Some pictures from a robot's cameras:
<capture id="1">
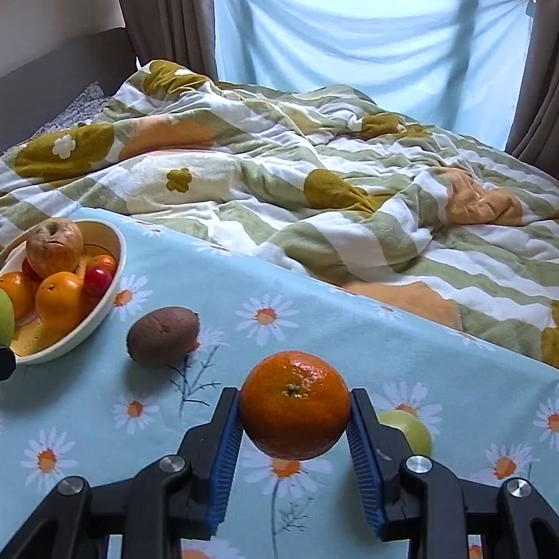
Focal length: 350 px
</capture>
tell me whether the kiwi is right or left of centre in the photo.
Left
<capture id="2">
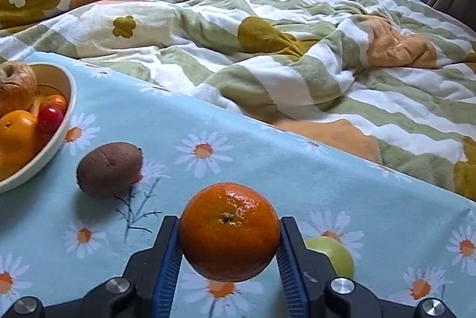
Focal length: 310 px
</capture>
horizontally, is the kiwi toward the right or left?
Left
